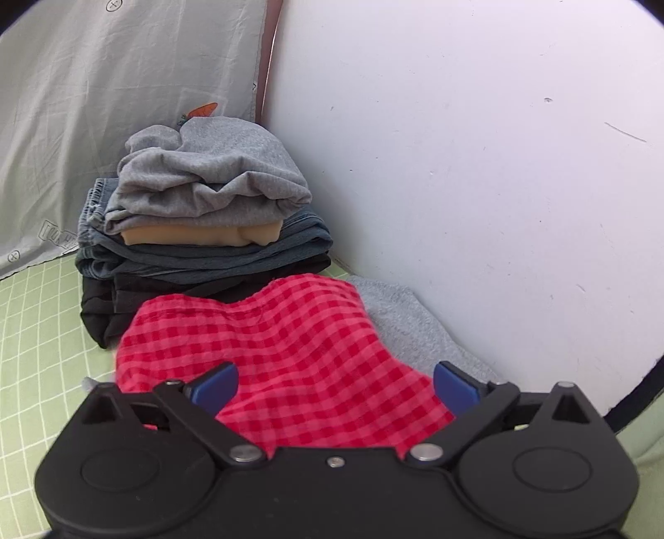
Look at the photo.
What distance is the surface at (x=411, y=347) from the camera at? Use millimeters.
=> In camera coordinates, the surface at (x=411, y=347) has a depth of 279 mm.
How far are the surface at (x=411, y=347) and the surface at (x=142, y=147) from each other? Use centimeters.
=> The surface at (x=411, y=347) and the surface at (x=142, y=147) are 38.6 cm apart.
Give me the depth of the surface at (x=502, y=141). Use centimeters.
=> The camera is separated from the surface at (x=502, y=141) by 21.8 cm.
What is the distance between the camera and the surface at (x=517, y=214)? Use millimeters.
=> Relative to the camera, the surface at (x=517, y=214) sits at a depth of 231 mm.
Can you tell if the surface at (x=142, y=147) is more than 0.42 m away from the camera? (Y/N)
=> N
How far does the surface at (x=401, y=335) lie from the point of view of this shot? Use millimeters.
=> The surface at (x=401, y=335) appears at a camera distance of 288 mm.
